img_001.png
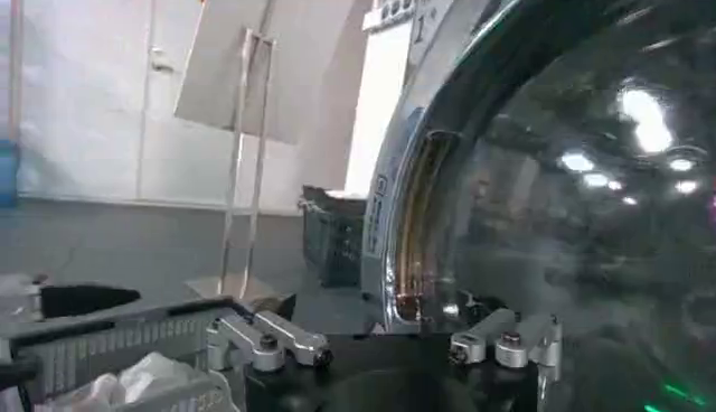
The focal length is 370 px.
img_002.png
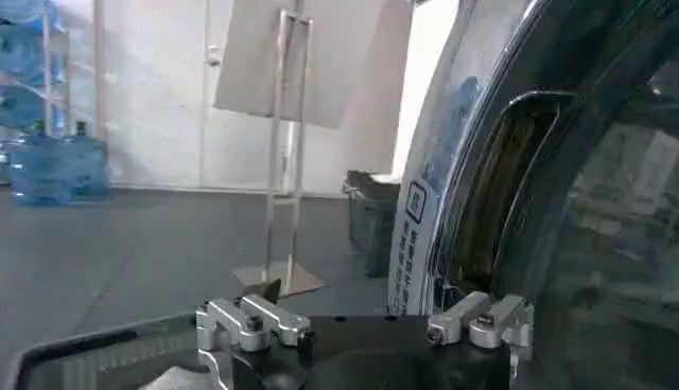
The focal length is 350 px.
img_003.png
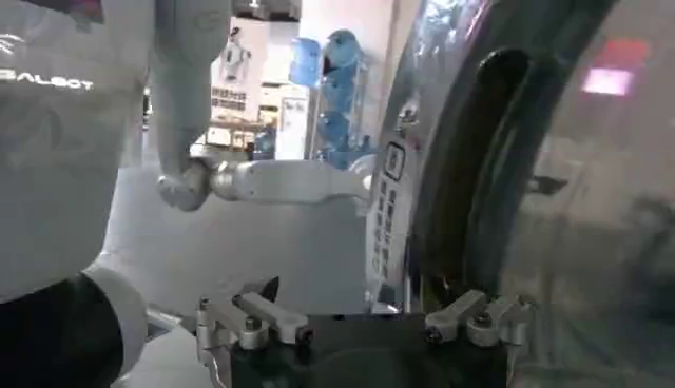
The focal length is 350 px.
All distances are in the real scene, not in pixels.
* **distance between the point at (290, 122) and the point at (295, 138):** 18.0 centimeters
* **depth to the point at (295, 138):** 374.1 centimeters
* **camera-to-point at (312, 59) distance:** 376.7 centimeters
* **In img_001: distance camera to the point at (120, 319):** 66.7 centimeters
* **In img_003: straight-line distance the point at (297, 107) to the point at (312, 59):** 55.1 centimeters
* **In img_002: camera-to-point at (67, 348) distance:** 53.9 centimeters
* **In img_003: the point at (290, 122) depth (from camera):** 374.6 centimeters
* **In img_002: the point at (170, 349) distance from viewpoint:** 62.2 centimeters
